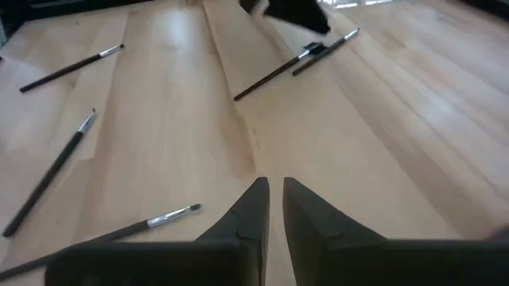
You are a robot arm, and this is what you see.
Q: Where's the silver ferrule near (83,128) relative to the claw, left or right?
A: Left
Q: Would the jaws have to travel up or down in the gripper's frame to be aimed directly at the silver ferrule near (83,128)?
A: Down
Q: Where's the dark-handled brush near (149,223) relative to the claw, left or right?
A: Left
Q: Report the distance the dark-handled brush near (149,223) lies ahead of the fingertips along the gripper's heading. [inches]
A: 2.3 in
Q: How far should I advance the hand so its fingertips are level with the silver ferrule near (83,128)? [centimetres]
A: 15.5 cm
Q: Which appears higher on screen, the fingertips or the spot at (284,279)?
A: The fingertips
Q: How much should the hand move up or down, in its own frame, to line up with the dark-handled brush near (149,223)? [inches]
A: Down: 2.5 in
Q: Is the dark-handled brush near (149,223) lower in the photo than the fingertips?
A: Yes
